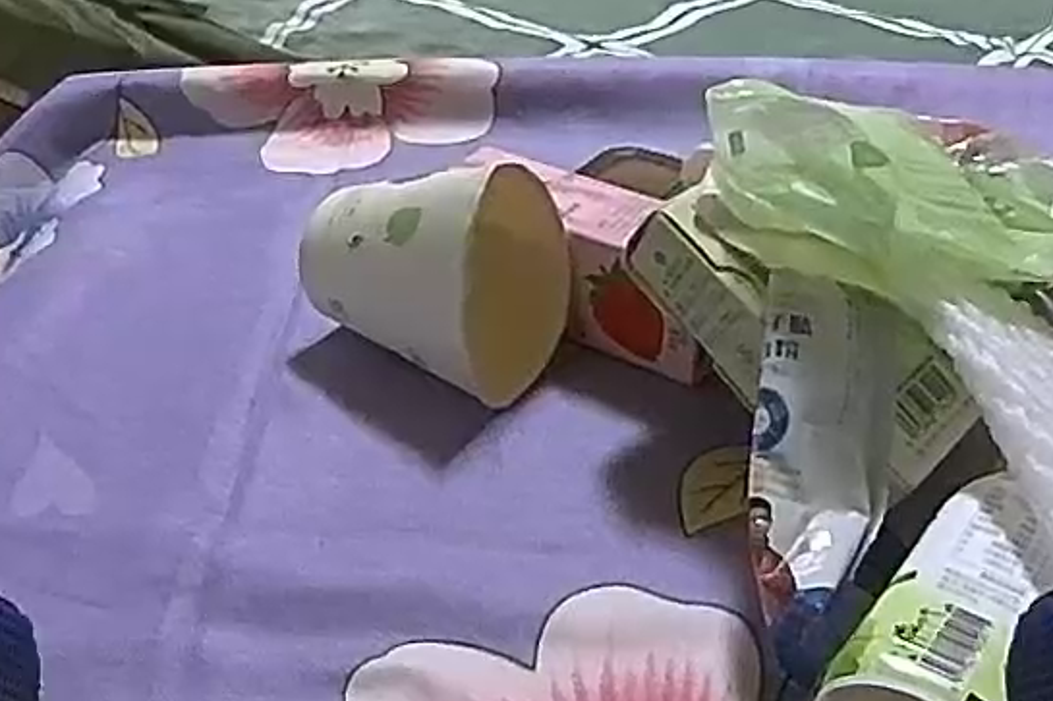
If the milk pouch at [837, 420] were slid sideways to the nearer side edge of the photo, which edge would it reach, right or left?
right
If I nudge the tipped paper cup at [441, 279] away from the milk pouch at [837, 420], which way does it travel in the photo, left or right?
left
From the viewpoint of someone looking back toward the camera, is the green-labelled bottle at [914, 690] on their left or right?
left
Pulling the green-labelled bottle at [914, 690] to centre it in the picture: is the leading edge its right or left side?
left
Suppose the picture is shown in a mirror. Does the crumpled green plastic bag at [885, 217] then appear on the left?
yes
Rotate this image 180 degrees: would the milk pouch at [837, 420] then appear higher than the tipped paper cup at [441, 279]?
yes
